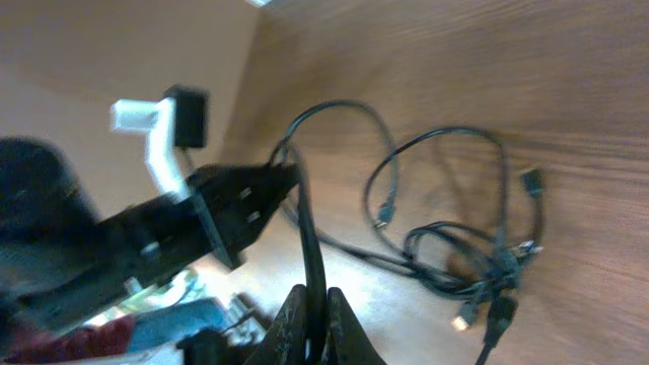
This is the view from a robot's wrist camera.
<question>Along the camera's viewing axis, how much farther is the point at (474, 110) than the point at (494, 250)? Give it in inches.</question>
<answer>Taking the point at (494, 250) as the reference, the point at (474, 110) is farther away by 2.2 inches.</answer>
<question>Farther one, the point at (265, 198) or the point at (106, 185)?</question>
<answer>Checking the point at (265, 198) against the point at (106, 185), the farther from the camera turns out to be the point at (106, 185).</answer>
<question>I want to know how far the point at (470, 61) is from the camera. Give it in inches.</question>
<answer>In camera coordinates, the point at (470, 61) has a depth of 15.2 inches.</answer>
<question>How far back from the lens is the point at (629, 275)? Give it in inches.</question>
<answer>From where the picture was taken, the point at (629, 275) is about 9.4 inches away.</answer>
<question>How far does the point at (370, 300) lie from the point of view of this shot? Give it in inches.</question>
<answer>From the look of it, the point at (370, 300) is 16.6 inches from the camera.</answer>
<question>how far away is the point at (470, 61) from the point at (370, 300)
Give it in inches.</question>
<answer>The estimated distance from the point at (470, 61) to the point at (370, 300) is 12.5 inches.</answer>
